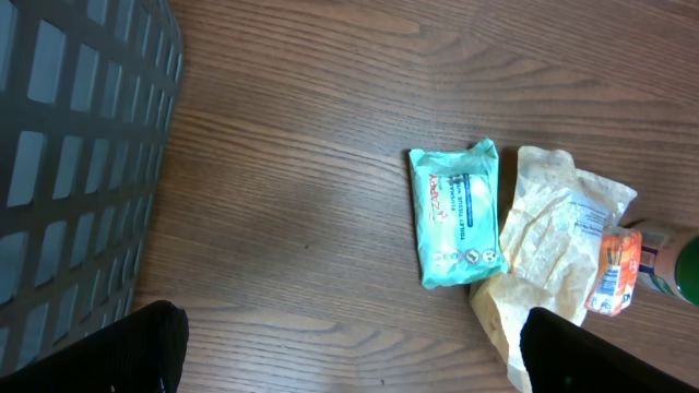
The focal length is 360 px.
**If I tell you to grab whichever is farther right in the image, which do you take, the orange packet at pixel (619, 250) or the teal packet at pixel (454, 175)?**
the orange packet

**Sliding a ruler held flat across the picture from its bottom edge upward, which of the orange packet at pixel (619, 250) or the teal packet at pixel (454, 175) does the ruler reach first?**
the orange packet

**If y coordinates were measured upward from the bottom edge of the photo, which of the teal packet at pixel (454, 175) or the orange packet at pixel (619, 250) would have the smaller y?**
the orange packet

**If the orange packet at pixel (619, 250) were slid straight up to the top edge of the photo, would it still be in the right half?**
yes

